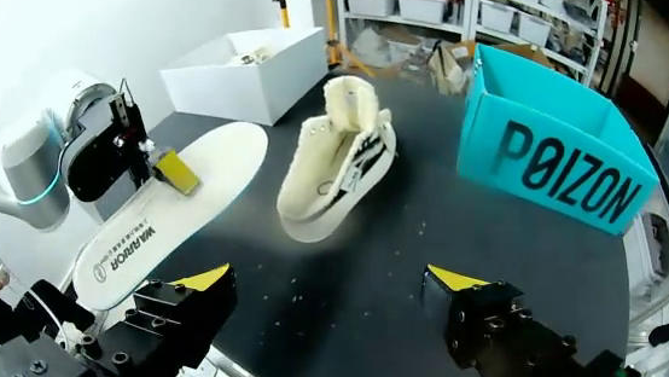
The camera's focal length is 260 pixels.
- the shoe @ (x=347, y=160) - width: 124 mm
- max dimension of the shoe @ (x=347, y=160): 213 mm
- distance camera to the teal shoebox: 258 mm
